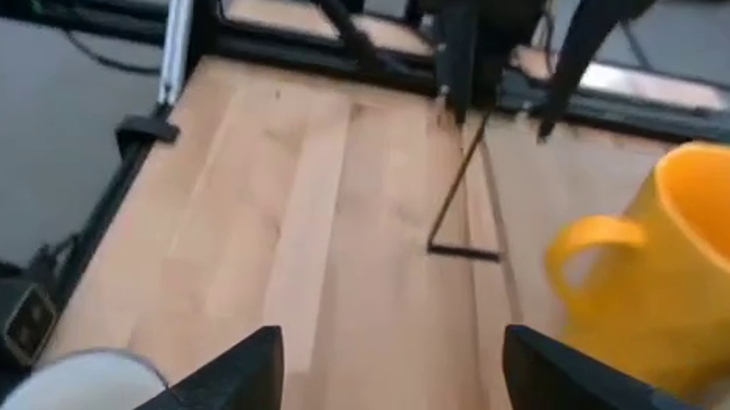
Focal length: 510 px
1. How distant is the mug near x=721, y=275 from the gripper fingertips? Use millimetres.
141
